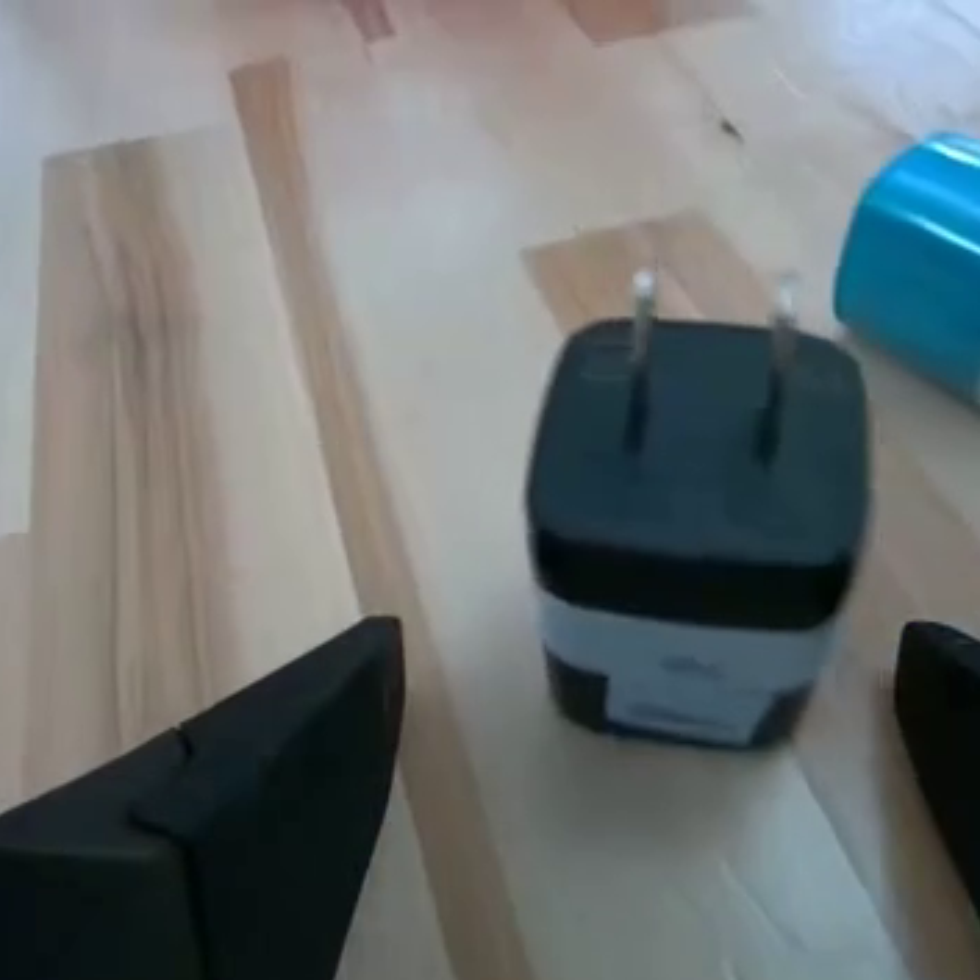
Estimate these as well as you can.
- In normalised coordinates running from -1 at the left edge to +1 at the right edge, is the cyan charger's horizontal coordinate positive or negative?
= positive
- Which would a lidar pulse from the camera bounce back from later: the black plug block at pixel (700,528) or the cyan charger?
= the cyan charger
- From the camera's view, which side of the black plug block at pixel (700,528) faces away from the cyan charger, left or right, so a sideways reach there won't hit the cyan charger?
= left
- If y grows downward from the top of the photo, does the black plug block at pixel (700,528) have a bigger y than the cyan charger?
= yes
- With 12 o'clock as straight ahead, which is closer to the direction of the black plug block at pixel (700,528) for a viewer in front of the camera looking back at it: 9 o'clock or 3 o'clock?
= 9 o'clock
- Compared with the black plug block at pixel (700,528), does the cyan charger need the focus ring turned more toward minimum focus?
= no
